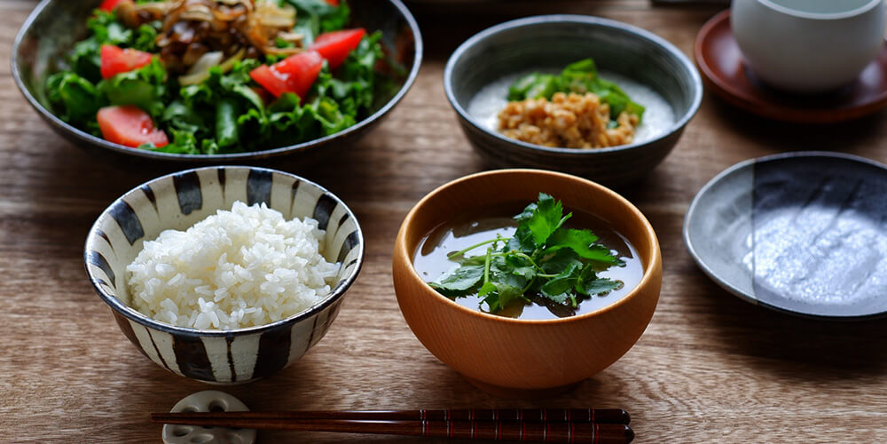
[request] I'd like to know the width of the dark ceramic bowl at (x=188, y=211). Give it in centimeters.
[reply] roughly 13 centimeters
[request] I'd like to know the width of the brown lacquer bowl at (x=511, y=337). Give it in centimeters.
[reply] roughly 12 centimeters
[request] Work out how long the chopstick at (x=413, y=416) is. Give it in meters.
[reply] roughly 0.22 meters
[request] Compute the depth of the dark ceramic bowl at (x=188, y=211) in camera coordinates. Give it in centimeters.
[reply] roughly 64 centimeters
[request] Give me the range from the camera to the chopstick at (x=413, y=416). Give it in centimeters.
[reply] roughly 59 centimeters
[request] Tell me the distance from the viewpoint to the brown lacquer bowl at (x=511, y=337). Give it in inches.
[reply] roughly 22 inches
